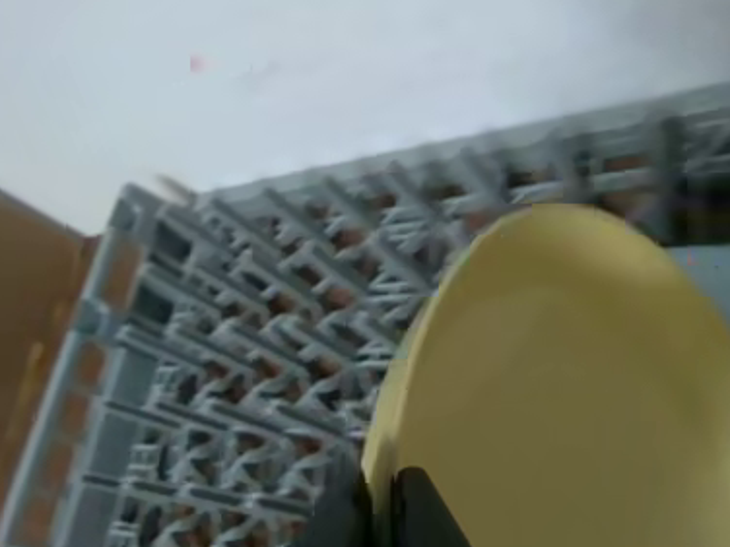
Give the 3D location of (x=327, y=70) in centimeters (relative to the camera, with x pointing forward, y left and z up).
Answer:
(43.4, 2.6, 13.9)

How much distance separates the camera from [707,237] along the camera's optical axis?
35.4cm

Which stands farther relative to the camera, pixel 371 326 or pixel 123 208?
pixel 123 208

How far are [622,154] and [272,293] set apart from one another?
0.283 m

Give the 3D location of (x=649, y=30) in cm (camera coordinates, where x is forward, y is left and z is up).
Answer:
(35.9, -16.4, 14.1)

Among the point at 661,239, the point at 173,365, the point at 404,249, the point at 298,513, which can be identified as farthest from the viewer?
the point at 173,365

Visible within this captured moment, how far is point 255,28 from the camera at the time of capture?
41.0 centimetres

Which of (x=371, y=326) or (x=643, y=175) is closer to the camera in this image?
(x=643, y=175)

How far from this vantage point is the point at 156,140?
1.776ft

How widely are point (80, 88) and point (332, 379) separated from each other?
0.299m

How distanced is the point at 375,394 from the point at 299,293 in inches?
4.41

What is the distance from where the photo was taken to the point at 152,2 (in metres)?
0.405

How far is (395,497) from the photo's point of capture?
0.084 m

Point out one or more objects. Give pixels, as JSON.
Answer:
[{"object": "plate", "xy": [589, 431]}]

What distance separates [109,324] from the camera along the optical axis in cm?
52.0

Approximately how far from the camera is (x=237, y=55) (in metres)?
0.435

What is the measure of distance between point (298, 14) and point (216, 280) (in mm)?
244

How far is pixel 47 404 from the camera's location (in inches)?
18.66
